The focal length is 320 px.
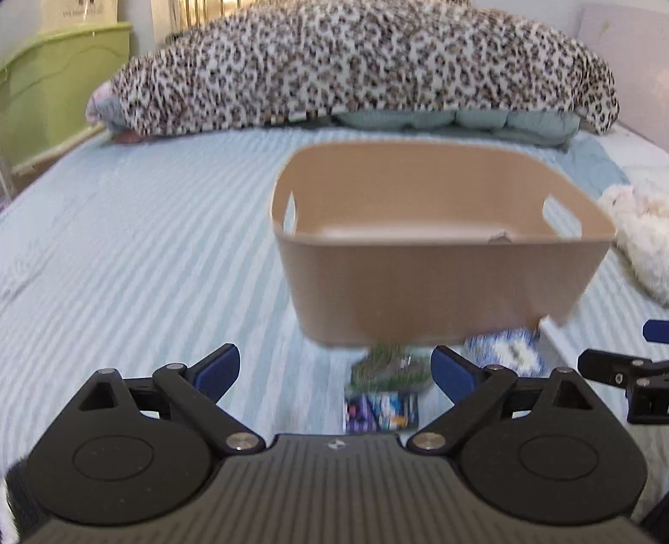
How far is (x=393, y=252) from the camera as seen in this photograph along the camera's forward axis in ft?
0.601

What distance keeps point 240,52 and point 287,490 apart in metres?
0.838

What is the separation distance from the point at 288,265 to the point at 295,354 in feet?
0.280

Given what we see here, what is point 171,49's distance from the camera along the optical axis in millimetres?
643

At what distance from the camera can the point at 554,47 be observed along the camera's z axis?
1.593 ft

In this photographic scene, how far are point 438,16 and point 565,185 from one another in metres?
0.578

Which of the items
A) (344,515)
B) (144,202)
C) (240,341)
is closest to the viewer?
(344,515)

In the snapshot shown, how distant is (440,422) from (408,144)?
32.5 cm

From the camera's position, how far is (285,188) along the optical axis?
10.86 inches

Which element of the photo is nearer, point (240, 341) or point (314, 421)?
point (314, 421)

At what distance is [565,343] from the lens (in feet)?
0.700

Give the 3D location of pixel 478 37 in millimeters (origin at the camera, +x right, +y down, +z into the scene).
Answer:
(325, -533, 522)

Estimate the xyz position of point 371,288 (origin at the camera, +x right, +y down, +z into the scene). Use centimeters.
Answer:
(2.4, 1.1, 20.5)

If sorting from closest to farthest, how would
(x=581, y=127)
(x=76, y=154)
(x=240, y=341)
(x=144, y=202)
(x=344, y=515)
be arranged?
1. (x=344, y=515)
2. (x=240, y=341)
3. (x=144, y=202)
4. (x=581, y=127)
5. (x=76, y=154)

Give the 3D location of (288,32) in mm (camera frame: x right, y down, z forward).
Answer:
(-108, -555, 580)

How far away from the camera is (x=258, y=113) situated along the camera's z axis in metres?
0.674

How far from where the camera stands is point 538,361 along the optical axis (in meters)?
0.214

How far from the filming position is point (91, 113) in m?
0.666

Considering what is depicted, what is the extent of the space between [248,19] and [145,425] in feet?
3.012

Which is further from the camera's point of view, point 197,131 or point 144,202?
point 197,131

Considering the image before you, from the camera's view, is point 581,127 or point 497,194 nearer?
point 497,194

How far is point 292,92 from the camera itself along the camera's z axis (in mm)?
638

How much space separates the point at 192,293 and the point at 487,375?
0.961ft
